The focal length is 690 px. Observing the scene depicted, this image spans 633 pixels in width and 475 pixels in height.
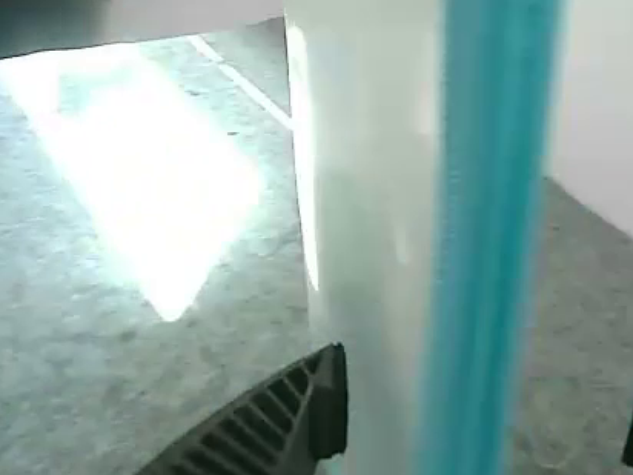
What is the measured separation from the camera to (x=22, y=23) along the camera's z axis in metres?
1.425

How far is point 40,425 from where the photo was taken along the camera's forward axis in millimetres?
371

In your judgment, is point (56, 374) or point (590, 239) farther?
point (590, 239)

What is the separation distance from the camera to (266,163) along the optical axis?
0.561 metres

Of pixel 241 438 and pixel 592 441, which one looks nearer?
pixel 241 438

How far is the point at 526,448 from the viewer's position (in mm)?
375

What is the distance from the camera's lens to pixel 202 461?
0.095 metres

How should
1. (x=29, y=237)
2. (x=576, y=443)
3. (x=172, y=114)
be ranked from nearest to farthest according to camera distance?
1. (x=576, y=443)
2. (x=29, y=237)
3. (x=172, y=114)

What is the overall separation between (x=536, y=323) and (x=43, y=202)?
34.7 centimetres

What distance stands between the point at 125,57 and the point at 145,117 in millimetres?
104

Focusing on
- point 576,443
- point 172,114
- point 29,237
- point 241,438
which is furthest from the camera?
point 172,114

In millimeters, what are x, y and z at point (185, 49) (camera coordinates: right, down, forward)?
(-126, -181, 687)

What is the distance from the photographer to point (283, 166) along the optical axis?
0.559 m

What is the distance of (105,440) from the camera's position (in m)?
0.366

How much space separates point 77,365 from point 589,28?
17.51 inches

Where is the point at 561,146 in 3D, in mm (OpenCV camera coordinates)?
(215, -80, 591)

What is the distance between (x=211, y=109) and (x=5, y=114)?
157mm

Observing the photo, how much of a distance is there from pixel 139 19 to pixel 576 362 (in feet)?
3.514

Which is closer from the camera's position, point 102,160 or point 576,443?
point 576,443

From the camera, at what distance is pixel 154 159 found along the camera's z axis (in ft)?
1.811

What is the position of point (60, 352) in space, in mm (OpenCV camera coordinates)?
(-141, 64, 407)

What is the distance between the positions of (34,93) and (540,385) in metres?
0.467

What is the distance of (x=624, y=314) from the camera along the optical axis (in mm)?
462
